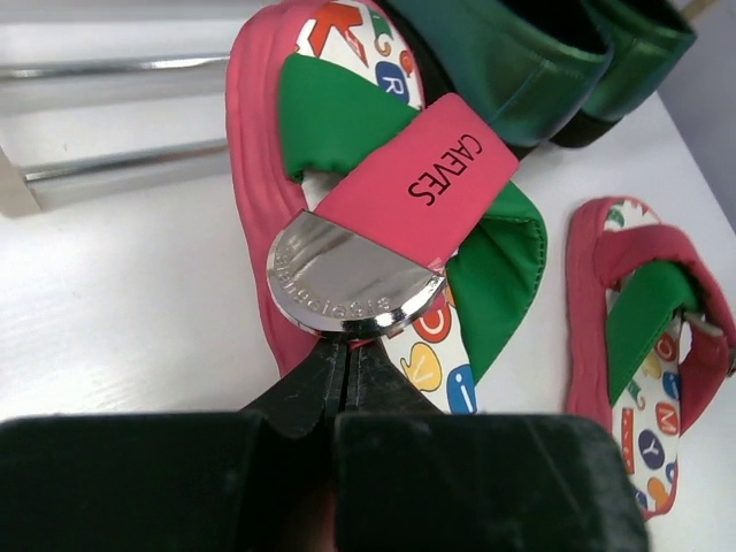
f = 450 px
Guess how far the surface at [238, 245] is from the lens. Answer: Relative to the camera, the surface at [238, 245] sits at a depth of 27.4 cm.
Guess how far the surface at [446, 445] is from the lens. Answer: Relative to the camera, the surface at [446, 445] sits at a depth of 3.2 cm.
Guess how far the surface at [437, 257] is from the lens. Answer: Relative to the camera, the surface at [437, 257] sits at a depth of 13.1 cm.
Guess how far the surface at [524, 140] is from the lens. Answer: Relative to the camera, the surface at [524, 140] sits at a depth of 29.3 cm.
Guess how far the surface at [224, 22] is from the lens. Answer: Relative to the camera, the surface at [224, 22] sits at a depth of 31.5 cm.
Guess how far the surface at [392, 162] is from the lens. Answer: Relative to the camera, the surface at [392, 162] sits at a depth of 14.3 cm.
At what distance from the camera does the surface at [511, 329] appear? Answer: The photo places the surface at [511, 329] at a depth of 19.5 cm.
